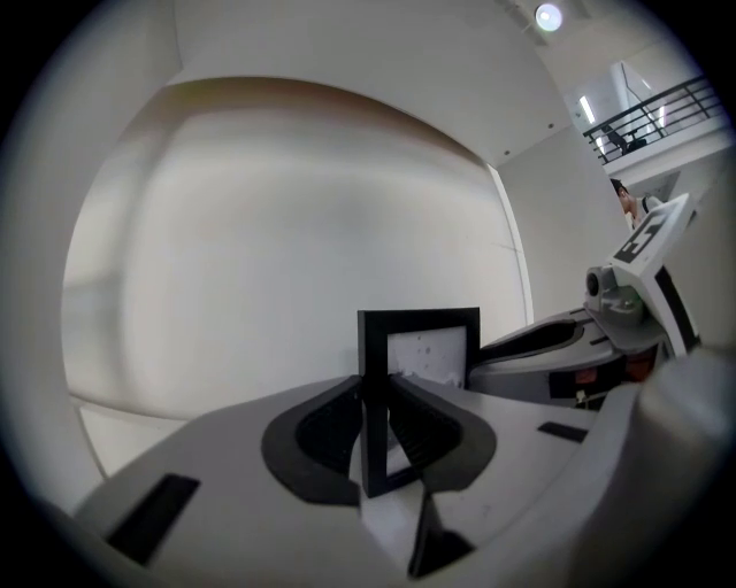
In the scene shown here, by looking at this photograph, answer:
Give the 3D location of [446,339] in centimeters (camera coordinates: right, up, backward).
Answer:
(6.4, -4.0, -13.8)

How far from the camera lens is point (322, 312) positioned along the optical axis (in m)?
0.180

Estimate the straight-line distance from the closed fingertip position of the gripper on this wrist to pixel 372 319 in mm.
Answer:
37

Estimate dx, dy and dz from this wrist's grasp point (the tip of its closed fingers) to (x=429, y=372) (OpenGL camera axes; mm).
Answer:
(40, -13, -22)

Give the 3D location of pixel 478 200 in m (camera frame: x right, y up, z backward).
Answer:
(0.237, 0.204, -0.319)

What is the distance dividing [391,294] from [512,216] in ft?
1.315

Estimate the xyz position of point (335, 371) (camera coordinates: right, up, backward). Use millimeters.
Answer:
(-38, -84, -174)

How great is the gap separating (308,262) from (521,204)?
0.482m

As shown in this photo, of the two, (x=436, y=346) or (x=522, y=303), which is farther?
(x=522, y=303)

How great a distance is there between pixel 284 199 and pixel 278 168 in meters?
0.054

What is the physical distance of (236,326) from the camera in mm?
147

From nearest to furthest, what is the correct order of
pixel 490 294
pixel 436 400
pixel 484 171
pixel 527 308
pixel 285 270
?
pixel 436 400
pixel 285 270
pixel 490 294
pixel 527 308
pixel 484 171

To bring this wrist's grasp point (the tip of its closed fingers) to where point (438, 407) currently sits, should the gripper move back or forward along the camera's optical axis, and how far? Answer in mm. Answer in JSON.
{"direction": "back", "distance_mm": 45}

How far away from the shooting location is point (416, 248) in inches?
9.30

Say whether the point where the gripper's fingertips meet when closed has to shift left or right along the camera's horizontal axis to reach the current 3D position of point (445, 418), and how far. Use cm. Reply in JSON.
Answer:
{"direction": "right", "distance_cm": 2.2}

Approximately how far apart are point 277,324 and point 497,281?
369 millimetres

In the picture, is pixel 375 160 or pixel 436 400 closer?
pixel 436 400

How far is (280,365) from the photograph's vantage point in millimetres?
156

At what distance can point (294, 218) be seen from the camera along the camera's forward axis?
0.605 feet

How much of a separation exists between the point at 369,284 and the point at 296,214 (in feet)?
0.399

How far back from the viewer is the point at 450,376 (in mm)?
137

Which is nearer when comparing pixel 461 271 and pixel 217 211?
pixel 217 211

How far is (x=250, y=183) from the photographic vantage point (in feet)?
0.555

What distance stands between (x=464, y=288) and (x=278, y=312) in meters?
0.260

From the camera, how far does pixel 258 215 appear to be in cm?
17.0

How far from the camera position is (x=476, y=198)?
12.48 inches

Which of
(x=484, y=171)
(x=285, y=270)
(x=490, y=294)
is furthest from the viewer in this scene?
(x=484, y=171)
